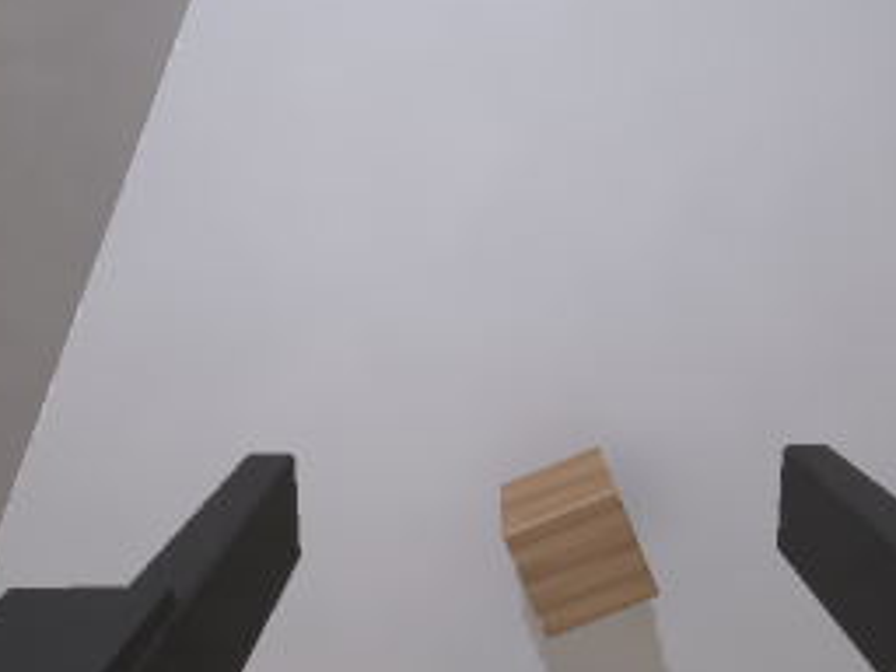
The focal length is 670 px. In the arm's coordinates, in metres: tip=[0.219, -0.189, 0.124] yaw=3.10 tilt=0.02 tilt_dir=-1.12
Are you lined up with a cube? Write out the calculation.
Cube: pixel (572, 544)
Going straight down, the gripper lands at: (520, 360)
Gap right in the picture: about 0.016 m
Gap up in the picture: about -0.054 m
Picture right, in the arm's axes = (cos(yaw), sin(yaw)) = (cos(3.10), sin(3.10)) = (-0.999, 0.042)
Picture up, in the arm's axes = (-sin(yaw), cos(yaw)) = (-0.042, -0.999)
Move = gap right * picture right + gap up * picture up = 0.016 * (-0.999, 0.042) + (-0.054) * (-0.042, -0.999) = (-0.014, 0.055) m
New position = tip + move = (0.219, -0.189) + (-0.014, 0.055) = (0.205, -0.134) m
Distance to move = sqrt((-0.014)^2 + 0.055^2) = 0.057 m
Lined up (within 0.02 m)? 0.057 >= 0.02, so no
